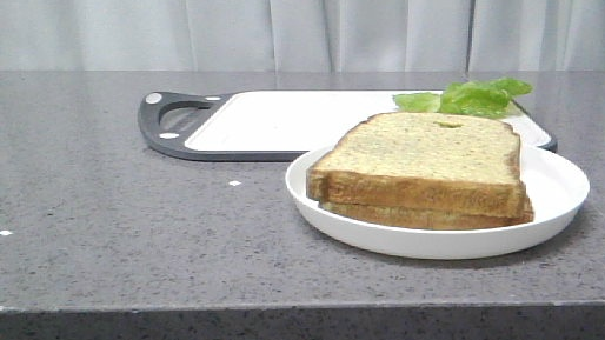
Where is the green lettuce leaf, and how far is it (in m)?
(487, 95), 0.542 m
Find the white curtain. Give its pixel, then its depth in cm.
(60, 12), 81.6 cm
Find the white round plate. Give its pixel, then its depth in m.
(552, 182), 0.383 m
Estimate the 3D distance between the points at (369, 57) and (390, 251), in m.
0.616
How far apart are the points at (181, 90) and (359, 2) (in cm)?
28.9
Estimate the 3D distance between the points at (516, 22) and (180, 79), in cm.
49.6
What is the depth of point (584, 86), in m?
0.856
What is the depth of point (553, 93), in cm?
87.9
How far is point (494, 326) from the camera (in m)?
0.266
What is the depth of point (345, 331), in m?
0.265
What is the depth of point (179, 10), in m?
0.811
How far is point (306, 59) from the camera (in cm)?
83.6
